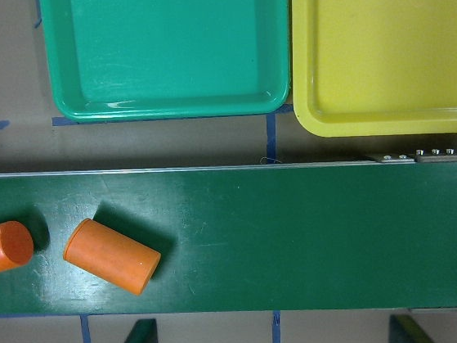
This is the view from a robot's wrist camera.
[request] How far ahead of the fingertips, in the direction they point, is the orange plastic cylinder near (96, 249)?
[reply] 200 mm
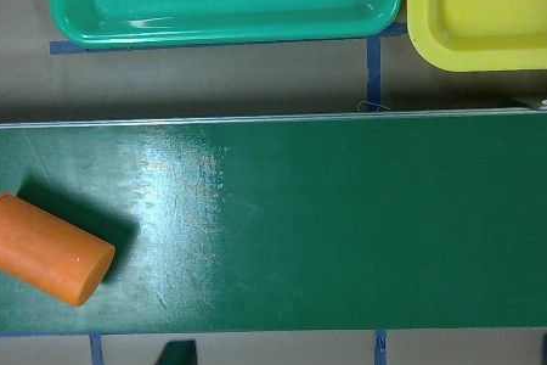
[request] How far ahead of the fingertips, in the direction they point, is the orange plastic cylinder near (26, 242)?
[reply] 204 mm
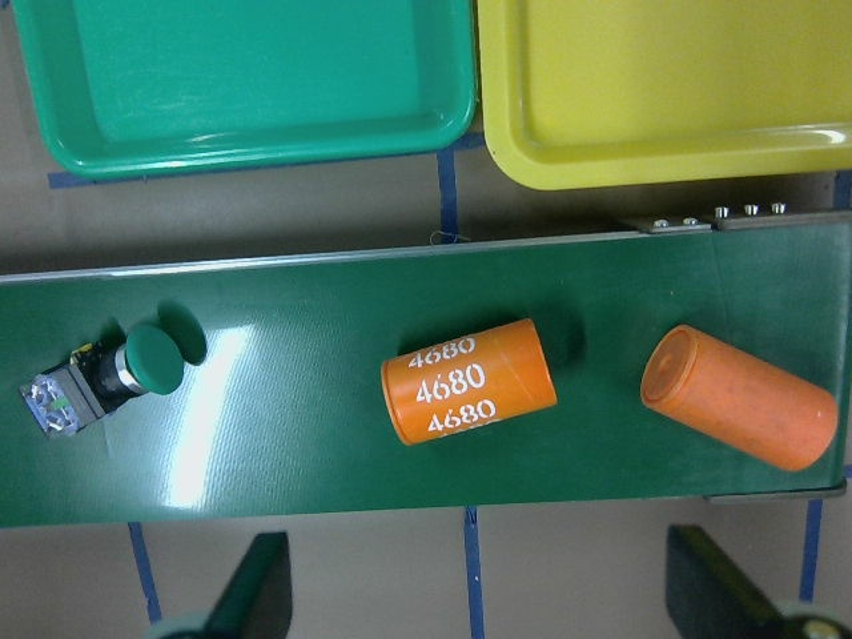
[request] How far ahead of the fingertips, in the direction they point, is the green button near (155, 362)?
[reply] 168 mm
